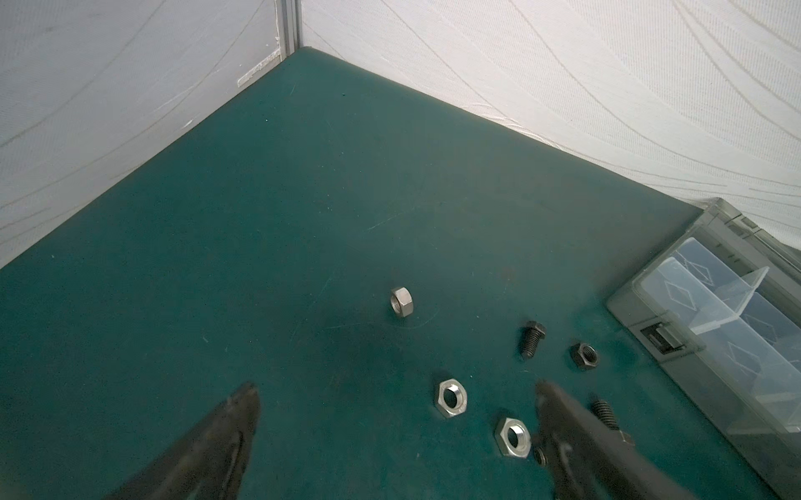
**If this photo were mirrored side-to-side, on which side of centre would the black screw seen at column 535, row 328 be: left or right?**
left

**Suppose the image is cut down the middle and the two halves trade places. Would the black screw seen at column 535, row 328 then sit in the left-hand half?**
yes

